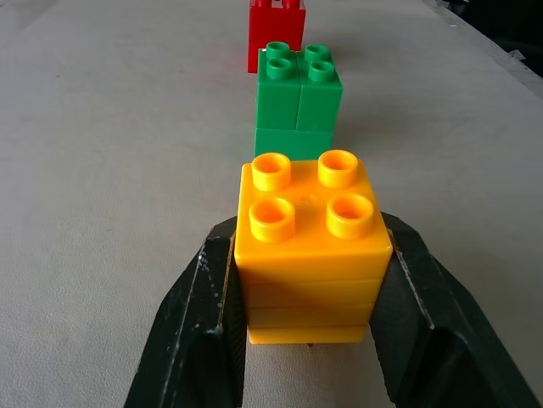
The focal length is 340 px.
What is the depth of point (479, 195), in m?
0.138
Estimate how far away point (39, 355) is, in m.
0.084
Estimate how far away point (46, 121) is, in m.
0.152
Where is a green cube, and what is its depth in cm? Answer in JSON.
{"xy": [321, 91], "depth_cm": 12.2}
